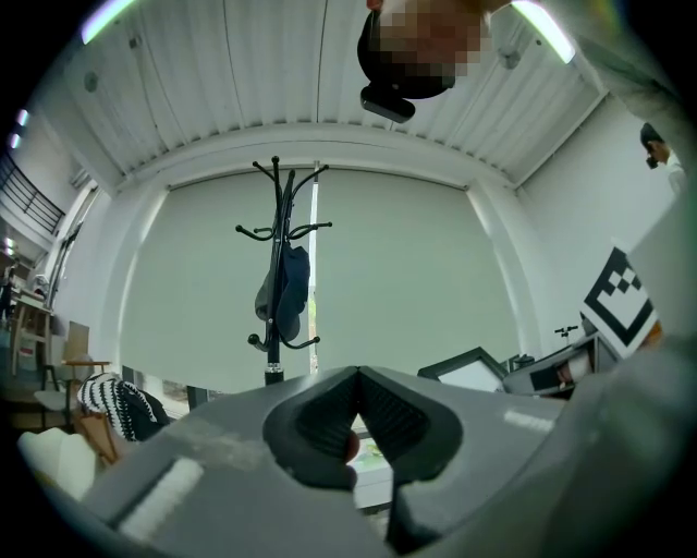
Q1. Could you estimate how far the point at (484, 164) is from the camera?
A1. Maybe 57.2 in.

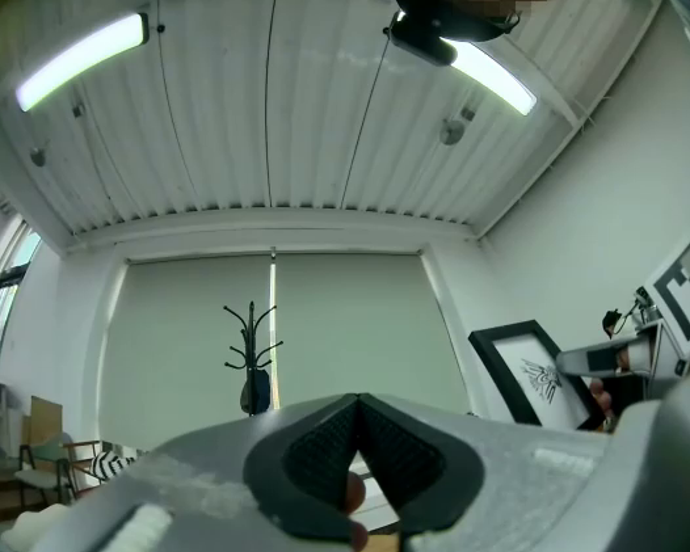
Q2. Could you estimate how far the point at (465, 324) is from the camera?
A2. Maybe 67.4 in.

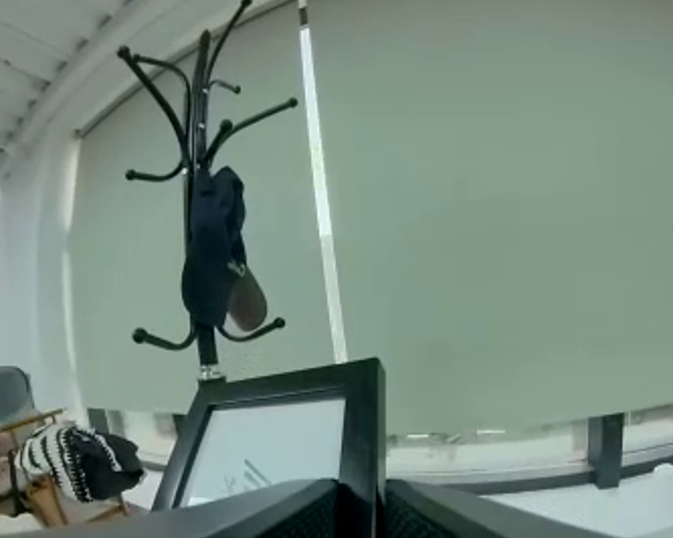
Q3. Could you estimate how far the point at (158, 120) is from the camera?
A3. Maybe 56.3 in.

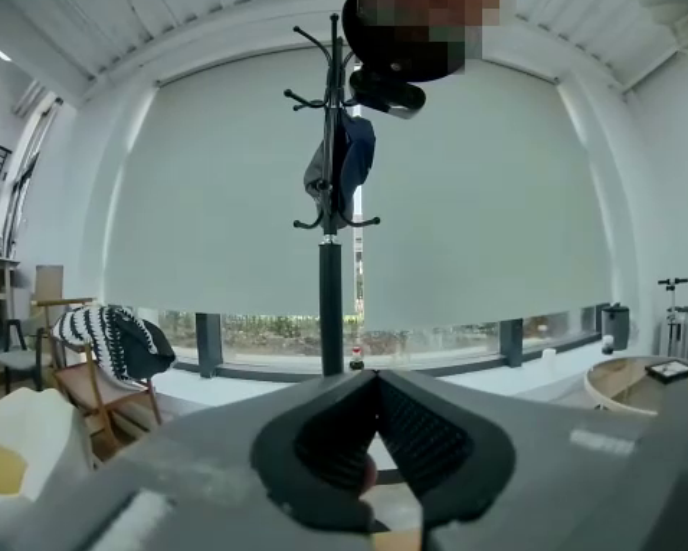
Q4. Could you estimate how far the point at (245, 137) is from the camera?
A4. Maybe 41.5 in.

